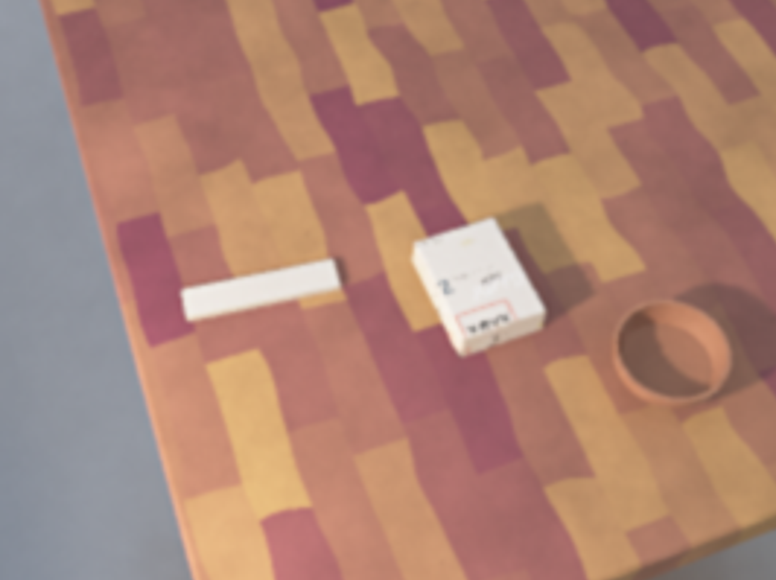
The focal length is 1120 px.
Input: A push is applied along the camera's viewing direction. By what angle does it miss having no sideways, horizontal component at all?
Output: 33 degrees
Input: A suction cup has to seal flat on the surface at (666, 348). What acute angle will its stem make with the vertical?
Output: 0 degrees
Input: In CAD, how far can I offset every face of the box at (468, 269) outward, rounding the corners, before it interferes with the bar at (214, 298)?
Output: 0.044 m
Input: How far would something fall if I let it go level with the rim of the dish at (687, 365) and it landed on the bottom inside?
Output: 0.014 m
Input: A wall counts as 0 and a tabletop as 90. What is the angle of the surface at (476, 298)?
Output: 90 degrees
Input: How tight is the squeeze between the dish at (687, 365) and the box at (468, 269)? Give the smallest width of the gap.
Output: 0.037 m
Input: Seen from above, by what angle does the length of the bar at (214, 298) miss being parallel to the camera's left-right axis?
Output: 15 degrees
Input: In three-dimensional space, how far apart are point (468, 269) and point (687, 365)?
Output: 0.125 m
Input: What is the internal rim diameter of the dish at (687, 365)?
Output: 0.056 m
